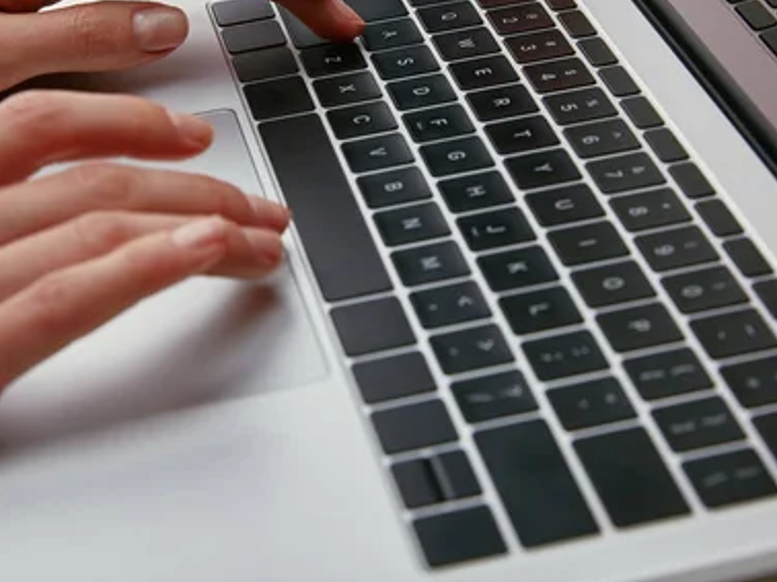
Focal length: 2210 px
<question>What is the depth value of the space bar at (323, 208)? I need it in centimetres.</question>
<answer>56.6 cm.</answer>
<question>Could you estimate how far the laptop trackpad at (165, 346) is from the camera? I need it in centimetres.</question>
<answer>52.6 cm.</answer>
